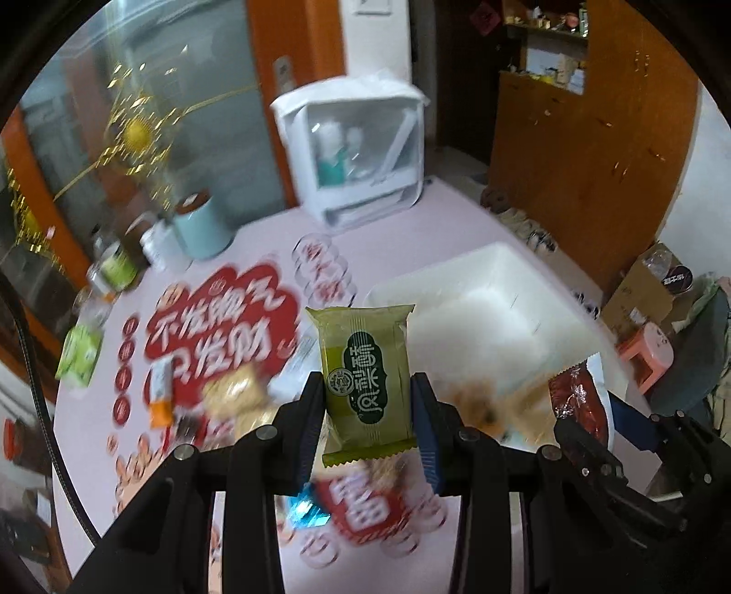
**Question:** quick q: the spot at (219,96) farther from cam than the spot at (547,370)?
**Answer:** Yes.

**Question:** So how far away from us is the spot at (344,391) in this picture?
**Answer:** Approx. 11.1 centimeters.

**Question:** Of the spot at (340,473) and the spot at (239,135), which one is farther from the camera?
**Answer:** The spot at (239,135).

**Question:** With the spot at (542,413) as zero, what's the depth of the spot at (473,136)?
**Answer:** Approx. 211.7 centimeters.

**Question:** What's the as-the-crow-flies distance from the spot at (219,96) to the spot at (239,135)?
**Answer:** Approx. 11.3 centimeters.

**Question:** Please determine how far apart the spot at (547,370) and the spot at (340,473) are.
**Answer:** Approx. 30.5 centimeters.

**Question:** Based on this photo, what's the distance between the spot at (473,136) and the spot at (344,391)?
**Answer:** Approx. 317.4 centimeters.

